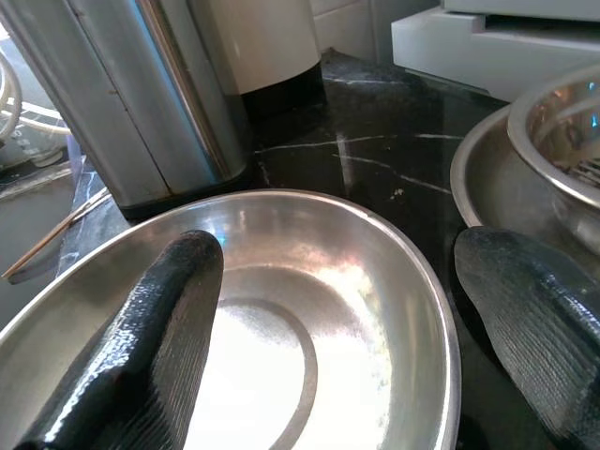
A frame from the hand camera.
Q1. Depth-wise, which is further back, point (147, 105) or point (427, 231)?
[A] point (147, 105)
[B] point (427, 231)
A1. A

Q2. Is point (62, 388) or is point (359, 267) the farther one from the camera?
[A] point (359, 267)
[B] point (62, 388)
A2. A

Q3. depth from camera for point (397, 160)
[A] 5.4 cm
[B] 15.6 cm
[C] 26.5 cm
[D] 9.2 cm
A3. C

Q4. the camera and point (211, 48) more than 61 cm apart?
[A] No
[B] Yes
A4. A

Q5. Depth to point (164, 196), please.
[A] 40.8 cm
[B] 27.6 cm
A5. B

